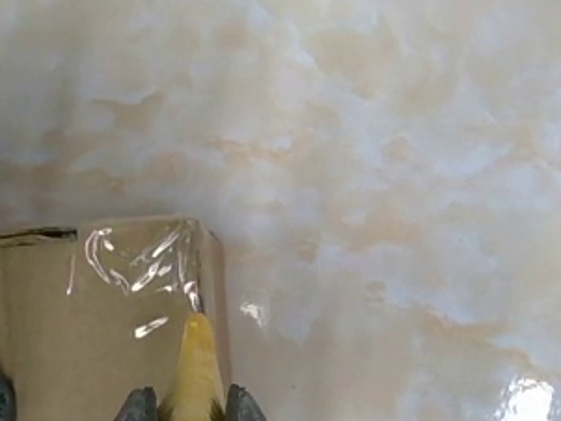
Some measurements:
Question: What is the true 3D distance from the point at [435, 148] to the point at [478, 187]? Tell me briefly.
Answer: Somewhere around 2.1 centimetres.

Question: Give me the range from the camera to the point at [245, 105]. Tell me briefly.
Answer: Roughly 28.0 centimetres from the viewpoint.

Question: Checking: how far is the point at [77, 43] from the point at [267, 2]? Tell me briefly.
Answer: Close to 7.4 centimetres.

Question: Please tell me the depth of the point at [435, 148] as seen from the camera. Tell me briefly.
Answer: Estimated at 27.5 centimetres.

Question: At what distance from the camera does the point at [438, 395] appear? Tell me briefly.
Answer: 26.2 centimetres, roughly.

